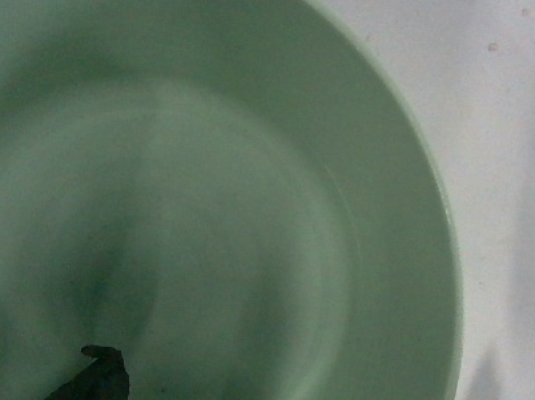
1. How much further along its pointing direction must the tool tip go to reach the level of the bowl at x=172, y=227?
To be level with the bowl at x=172, y=227, the gripper must still advance 32 millimetres.
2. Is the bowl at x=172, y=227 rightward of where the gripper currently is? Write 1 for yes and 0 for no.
0
